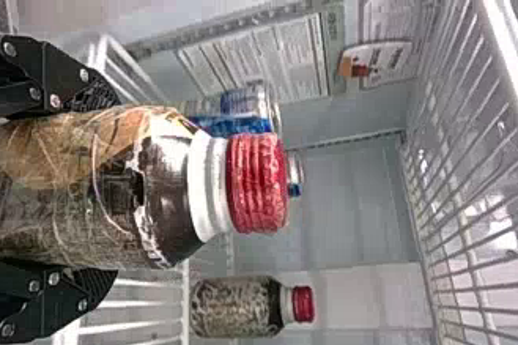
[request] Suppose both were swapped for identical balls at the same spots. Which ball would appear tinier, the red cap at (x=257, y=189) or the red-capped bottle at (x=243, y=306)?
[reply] the red-capped bottle
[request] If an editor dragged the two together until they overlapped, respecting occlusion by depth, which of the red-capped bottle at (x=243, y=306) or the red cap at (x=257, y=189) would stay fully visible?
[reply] the red cap
